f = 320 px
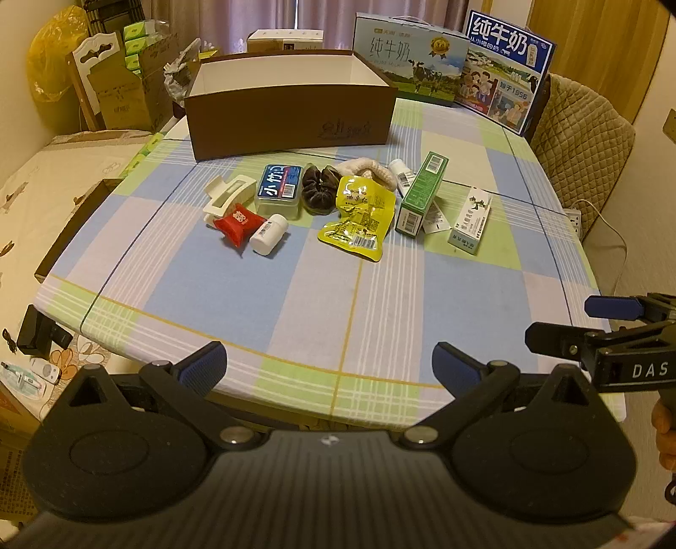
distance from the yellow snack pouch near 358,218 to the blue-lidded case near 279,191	10.5 cm
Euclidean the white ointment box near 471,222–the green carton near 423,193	8.6 cm
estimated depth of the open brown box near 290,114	45.2 cm
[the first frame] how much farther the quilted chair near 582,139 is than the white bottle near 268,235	32.2 cm
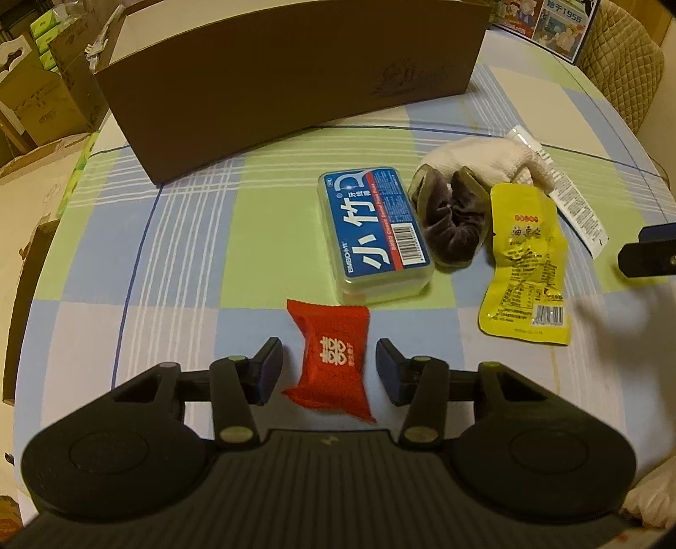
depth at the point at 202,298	18.9 cm
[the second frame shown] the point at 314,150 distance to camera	25.1 cm
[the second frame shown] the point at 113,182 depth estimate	23.9 cm
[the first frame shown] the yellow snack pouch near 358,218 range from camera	38.2 cm
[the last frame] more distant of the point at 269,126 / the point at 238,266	the point at 269,126
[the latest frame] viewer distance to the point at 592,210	21.6 cm
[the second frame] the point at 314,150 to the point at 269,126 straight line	4.4 cm
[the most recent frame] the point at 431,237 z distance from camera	18.1 cm
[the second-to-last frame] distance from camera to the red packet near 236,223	35.0 cm
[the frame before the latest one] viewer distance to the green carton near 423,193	36.2 cm
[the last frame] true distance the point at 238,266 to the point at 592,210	31.2 cm
